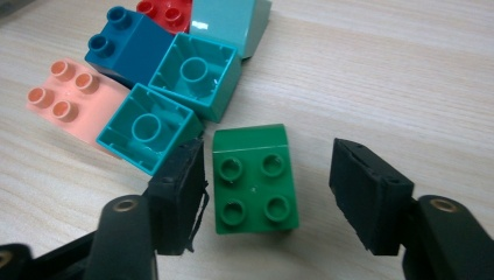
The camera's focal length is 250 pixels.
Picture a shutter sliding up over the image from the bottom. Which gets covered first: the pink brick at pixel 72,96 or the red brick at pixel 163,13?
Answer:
the pink brick
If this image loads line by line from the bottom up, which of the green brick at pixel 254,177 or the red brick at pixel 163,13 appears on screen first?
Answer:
the green brick
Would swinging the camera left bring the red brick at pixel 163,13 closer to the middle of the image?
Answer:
yes
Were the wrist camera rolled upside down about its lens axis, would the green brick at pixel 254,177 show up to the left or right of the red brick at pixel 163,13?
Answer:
left
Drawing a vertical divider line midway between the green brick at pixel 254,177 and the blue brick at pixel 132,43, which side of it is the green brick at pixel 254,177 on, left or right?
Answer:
right
